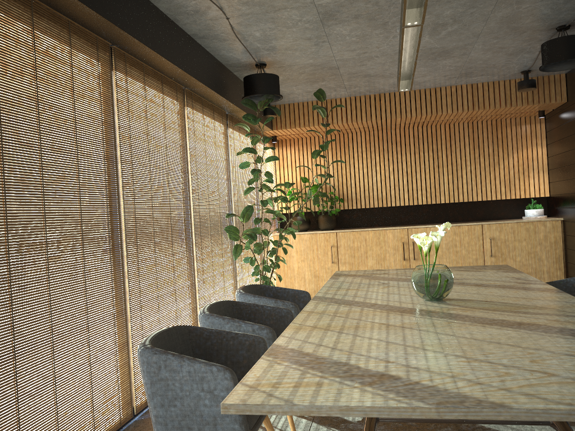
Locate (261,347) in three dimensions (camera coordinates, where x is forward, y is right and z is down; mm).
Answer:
(3174, -163, 839)

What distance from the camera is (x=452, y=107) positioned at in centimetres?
801

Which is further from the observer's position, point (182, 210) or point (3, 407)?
point (182, 210)

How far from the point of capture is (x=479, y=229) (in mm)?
8385

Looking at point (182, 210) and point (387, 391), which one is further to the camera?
point (182, 210)

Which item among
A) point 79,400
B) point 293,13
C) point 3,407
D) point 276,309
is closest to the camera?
point 3,407

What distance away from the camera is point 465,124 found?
29.5 feet

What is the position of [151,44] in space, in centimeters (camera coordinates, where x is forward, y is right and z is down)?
(422, -116, -145)

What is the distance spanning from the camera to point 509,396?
170 centimetres

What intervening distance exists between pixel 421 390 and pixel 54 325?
2403 mm

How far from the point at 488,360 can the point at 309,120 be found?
6.80 m

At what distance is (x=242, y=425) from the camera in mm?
2575

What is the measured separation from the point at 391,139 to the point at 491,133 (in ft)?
5.74

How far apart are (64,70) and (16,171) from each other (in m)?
0.90

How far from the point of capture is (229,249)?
6.93m

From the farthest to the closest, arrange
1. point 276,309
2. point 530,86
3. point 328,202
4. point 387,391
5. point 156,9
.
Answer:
point 328,202
point 530,86
point 156,9
point 276,309
point 387,391

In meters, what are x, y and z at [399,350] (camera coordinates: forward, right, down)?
(2.33, 0.52, 0.63)

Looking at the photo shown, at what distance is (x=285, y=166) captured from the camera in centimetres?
967

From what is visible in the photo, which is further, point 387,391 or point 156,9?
point 156,9

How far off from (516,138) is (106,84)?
7.38m

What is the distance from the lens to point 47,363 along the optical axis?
3.09m

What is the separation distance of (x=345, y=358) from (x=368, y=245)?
6615 mm

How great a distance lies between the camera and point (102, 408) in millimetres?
3640
